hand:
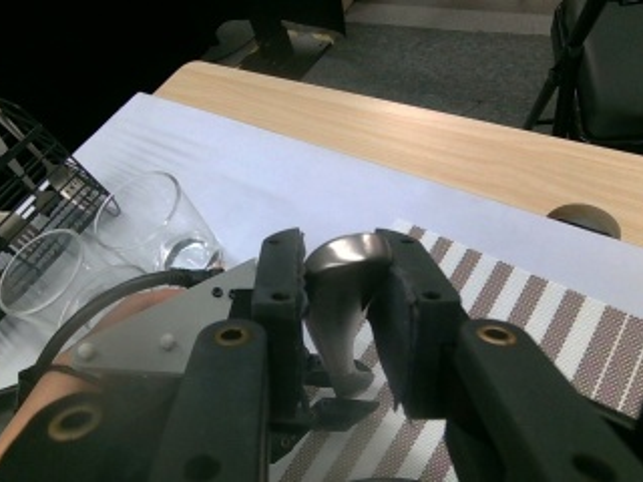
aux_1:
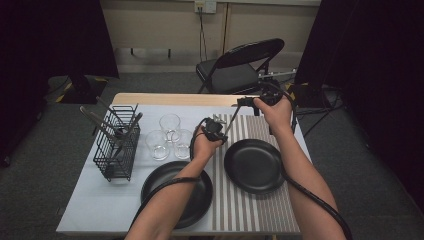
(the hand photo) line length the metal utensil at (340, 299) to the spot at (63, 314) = 10.5 in.
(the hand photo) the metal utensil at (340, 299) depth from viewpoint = 4.3 in.
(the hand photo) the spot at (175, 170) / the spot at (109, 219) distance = 5.6 in.
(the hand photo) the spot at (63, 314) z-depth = 11.6 in.
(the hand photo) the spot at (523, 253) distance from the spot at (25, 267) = 14.8 in.
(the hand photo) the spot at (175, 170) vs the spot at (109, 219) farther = The spot at (175, 170).
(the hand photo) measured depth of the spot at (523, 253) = 12.2 in.
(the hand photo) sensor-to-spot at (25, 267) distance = 13.1 in.
